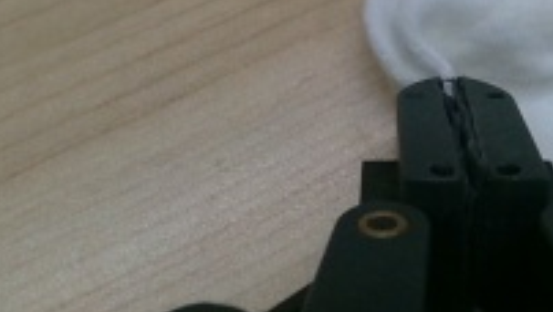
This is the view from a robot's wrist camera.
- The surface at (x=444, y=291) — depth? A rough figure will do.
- 76 mm.
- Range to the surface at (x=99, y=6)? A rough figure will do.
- 129 mm.
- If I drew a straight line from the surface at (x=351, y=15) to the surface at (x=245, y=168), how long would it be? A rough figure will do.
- 38 mm.
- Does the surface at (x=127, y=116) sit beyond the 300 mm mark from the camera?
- No.
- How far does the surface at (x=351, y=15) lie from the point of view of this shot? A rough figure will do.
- 120 mm.
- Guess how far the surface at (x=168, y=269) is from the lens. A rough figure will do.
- 115 mm.
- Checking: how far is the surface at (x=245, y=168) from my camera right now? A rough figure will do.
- 117 mm.
